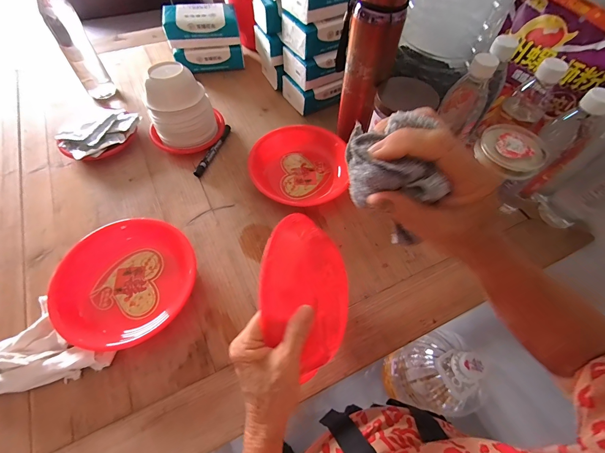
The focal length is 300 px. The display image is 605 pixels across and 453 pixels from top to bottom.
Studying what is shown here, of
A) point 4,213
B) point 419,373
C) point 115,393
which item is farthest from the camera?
point 419,373

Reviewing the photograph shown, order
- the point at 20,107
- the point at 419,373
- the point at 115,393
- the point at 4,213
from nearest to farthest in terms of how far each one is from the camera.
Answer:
the point at 115,393 < the point at 4,213 < the point at 20,107 < the point at 419,373

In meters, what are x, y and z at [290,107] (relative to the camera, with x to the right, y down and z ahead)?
(-0.028, -0.265, 0.671)

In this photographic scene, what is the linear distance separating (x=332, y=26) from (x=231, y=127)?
0.27 metres

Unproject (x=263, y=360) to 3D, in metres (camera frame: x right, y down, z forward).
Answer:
(-0.035, 0.121, 0.272)

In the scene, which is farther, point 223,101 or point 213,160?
point 223,101

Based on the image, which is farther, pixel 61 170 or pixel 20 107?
pixel 20 107

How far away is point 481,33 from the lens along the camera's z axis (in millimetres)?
554

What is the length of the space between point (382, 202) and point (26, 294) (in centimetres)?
54.0

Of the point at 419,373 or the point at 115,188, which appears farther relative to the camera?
the point at 419,373

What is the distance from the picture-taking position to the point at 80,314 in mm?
421

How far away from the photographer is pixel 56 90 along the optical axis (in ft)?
2.24

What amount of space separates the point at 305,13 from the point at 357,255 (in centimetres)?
41.6

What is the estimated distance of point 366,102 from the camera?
20.95 inches

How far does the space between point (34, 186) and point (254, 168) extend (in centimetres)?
40.2

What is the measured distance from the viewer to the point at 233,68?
737 mm

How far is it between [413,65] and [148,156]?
1.748ft

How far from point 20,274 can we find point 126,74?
1.682 feet

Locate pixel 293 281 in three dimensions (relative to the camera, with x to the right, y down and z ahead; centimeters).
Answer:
(-0.9, 5.5, 30.2)

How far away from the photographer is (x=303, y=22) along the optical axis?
51.9 cm

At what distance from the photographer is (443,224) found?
20.7 cm

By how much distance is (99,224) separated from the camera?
51.7cm

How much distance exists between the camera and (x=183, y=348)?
420mm
